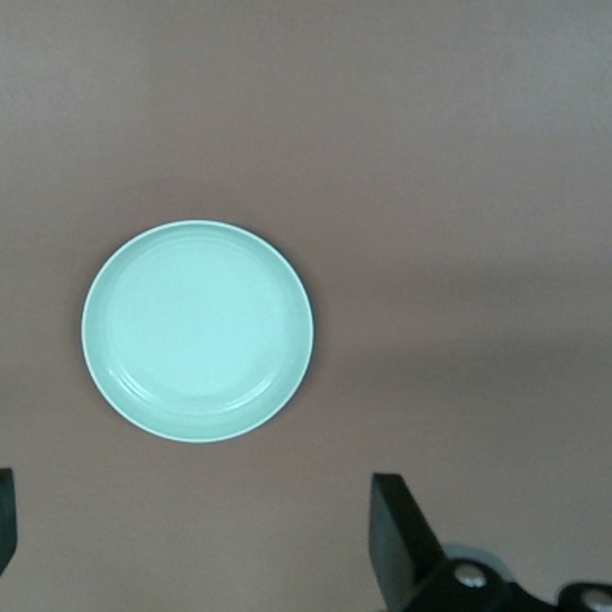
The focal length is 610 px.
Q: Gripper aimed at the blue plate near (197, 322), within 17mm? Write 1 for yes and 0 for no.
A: 0
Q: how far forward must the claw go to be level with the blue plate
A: 372mm more.
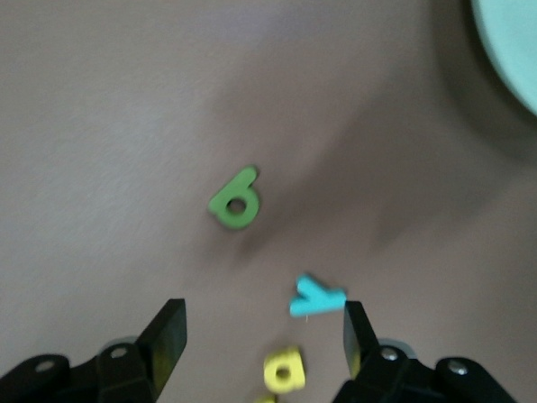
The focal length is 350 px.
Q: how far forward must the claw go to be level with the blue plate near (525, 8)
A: 39mm more.
